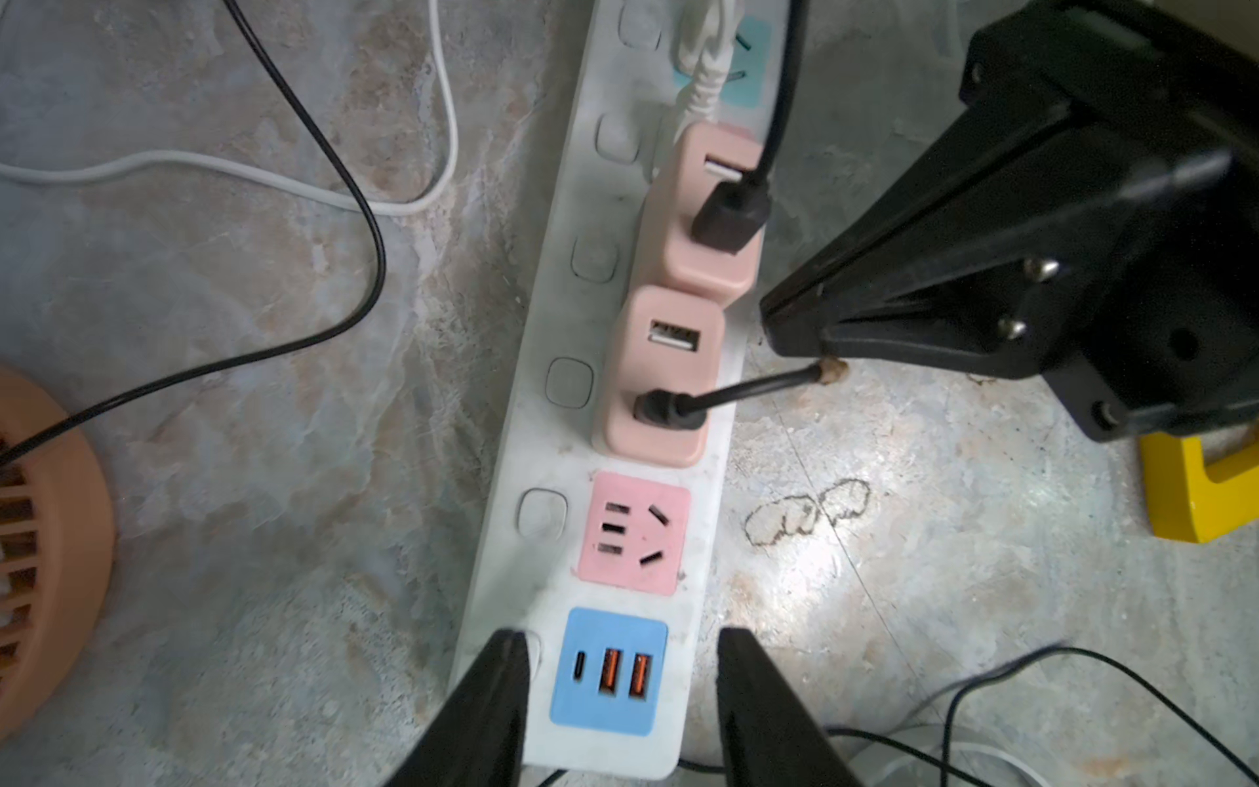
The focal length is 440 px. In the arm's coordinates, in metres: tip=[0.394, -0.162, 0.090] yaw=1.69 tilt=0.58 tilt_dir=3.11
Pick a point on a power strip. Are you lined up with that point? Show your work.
Power strip: at (539, 437)
Going straight down, the gripper lands at: (608, 580)
Error right in the picture ≈ -0.023 m
Error up in the picture ≈ 0.043 m
Picture right, in the arm's axes = (cos(yaw), sin(yaw)) = (cos(1.69), sin(1.69)) = (-0.119, 0.993)
Picture up, in the arm's axes = (-sin(yaw), cos(yaw)) = (-0.993, -0.119)
Move = error right × picture right + error up × picture up = -0.023 × (-0.119, 0.993) + 0.043 × (-0.993, -0.119) = (-0.040, -0.028) m
Target = tip + move = (0.394, -0.162) + (-0.040, -0.028) = (0.354, -0.190) m
Length of the move = √((-0.040)² + (-0.028)²) = 0.049 m
Lined up (within 0.02 m)? 0.049 ≥ 0.02, so no
